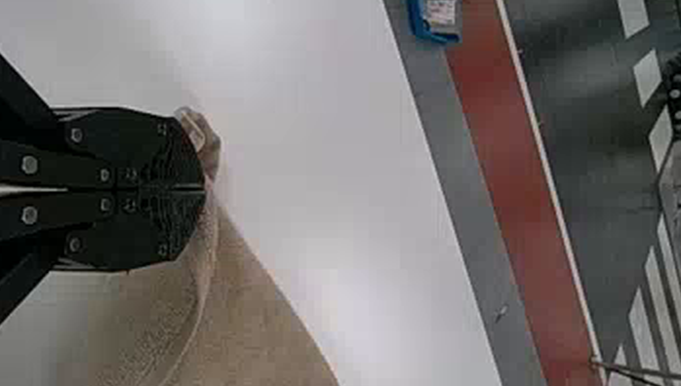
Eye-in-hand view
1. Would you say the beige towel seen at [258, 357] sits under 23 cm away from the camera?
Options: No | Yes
No
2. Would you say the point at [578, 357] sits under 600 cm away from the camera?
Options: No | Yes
Yes
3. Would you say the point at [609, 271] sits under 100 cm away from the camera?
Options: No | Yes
No
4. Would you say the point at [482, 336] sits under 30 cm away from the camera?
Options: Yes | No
No
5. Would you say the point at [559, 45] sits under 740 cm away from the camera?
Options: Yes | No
Yes
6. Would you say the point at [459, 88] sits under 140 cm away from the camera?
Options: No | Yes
No
